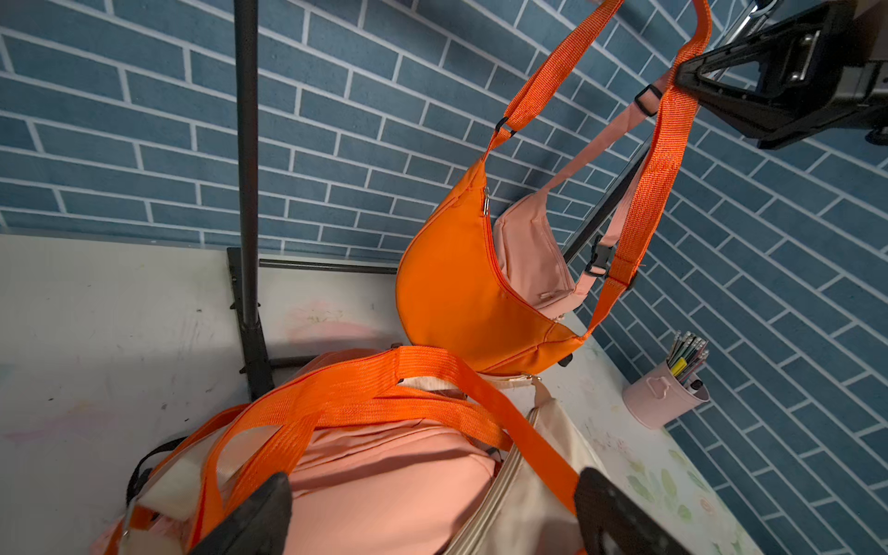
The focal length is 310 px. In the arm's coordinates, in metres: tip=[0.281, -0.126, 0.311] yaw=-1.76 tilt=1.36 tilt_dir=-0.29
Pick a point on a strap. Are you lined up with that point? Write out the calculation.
Strap: at (532, 99)
Going straight down, the gripper lands: below the image
Error right in the image ≈ 0.069 m
Error up in the image ≈ 0.301 m
Image right, in the arm's axes = (cos(yaw), sin(yaw)) = (cos(-1.76), sin(-1.76)) = (-0.188, -0.982)
Image up, in the arm's axes = (-sin(yaw), cos(yaw)) = (0.982, -0.188)
Move = error right × image right + error up × image up = 0.069 × (-0.188, -0.982) + 0.301 × (0.982, -0.188) = (0.283, -0.124) m
New position = tip + move = (0.281, -0.126) + (0.283, -0.124) = (0.564, -0.250) m
Distance to move = √(0.283² + (-0.124)²) = 0.309 m
Lined up (within 0.02 m)? 0.309 ≥ 0.02, so no
